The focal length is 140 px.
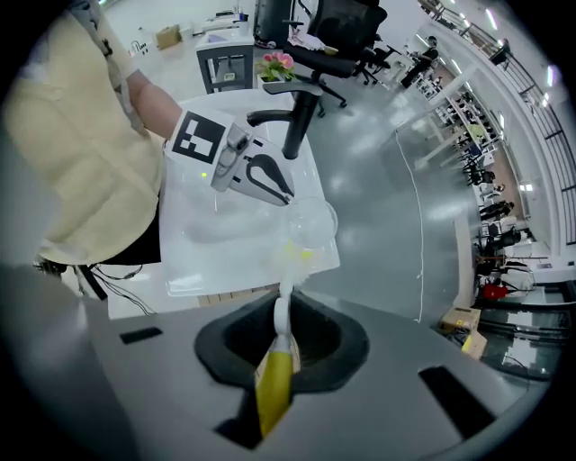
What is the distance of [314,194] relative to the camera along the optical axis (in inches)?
12.42

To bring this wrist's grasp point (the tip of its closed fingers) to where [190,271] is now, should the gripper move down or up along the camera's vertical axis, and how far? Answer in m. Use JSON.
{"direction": "down", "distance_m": 0.048}

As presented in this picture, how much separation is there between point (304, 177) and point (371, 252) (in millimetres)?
867

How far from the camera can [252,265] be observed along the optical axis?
27.6cm

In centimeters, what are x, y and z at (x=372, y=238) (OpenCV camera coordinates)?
(62.5, 9.4, 91.1)

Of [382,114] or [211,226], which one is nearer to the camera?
[211,226]

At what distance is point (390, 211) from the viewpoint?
0.97m

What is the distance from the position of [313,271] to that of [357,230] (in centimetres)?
75.6

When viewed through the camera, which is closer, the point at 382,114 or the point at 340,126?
the point at 340,126

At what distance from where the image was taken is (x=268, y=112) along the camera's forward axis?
0.20m

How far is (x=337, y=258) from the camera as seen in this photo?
296 millimetres

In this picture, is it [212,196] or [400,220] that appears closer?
[212,196]

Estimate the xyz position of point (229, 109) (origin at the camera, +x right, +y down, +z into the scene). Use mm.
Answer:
(-186, -367, 330)

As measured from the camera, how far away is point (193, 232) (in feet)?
0.88

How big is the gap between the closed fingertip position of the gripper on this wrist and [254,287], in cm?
19.2

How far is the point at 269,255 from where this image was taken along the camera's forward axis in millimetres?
285

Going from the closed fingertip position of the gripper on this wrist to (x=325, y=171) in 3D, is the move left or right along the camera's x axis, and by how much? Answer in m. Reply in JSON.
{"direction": "right", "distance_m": 0.277}

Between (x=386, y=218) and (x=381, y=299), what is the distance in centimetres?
64.5

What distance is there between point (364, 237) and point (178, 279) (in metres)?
1.03

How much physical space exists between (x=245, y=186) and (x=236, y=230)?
12.5cm

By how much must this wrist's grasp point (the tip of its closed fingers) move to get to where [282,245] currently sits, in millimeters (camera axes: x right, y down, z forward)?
(-6, -10, 186)

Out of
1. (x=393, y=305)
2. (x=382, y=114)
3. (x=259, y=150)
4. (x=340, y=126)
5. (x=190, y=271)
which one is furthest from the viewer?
(x=382, y=114)

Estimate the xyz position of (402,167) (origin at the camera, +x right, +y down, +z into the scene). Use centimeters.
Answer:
(119.0, -59.8, 109.6)

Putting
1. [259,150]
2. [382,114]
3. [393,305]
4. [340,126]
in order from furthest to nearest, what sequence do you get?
1. [382,114]
2. [340,126]
3. [393,305]
4. [259,150]

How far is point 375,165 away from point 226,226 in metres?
1.29

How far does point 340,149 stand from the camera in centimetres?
97.6

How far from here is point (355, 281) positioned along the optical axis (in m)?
0.85
